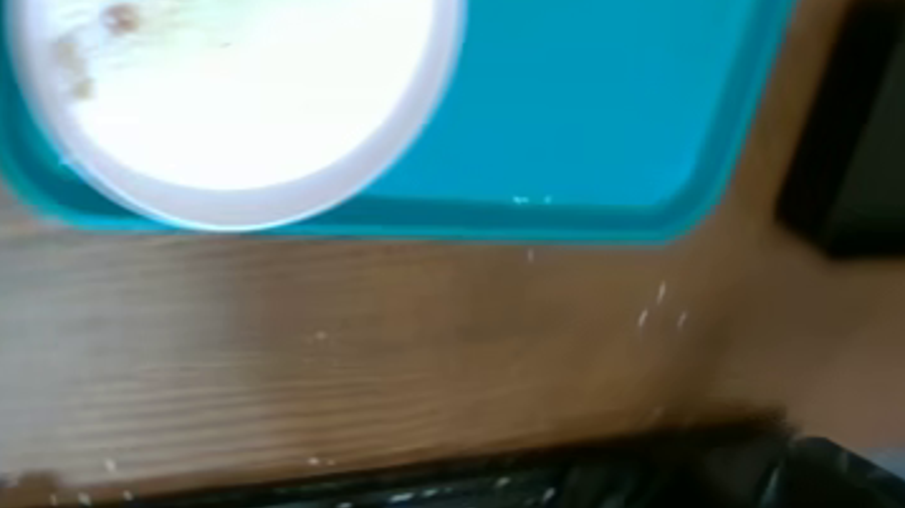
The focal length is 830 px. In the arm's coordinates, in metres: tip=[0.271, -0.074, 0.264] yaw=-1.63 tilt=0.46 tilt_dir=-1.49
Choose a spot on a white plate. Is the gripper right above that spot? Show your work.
White plate: at (256, 147)
Where the gripper would land: (75, 22)
Offset right in the image ≈ 0.069 m
Offset up in the image ≈ -0.062 m
Image right, in the arm's axes = (cos(yaw), sin(yaw)) = (cos(-1.63), sin(-1.63)) = (-0.059, -0.998)
Image up, in the arm's axes = (-sin(yaw), cos(yaw)) = (0.998, -0.059)
Move = offset right × image right + offset up × image up = 0.069 × (-0.059, -0.998) + (-0.062) × (0.998, -0.059) = (-0.066, -0.065) m
Goal = tip + move = (0.271, -0.074) + (-0.066, -0.065) = (0.205, -0.139) m
Distance to move = √((-0.066)² + (-0.065)²) = 0.093 m
Lined up (within 0.02 m)? 0.093 ≥ 0.02, so no
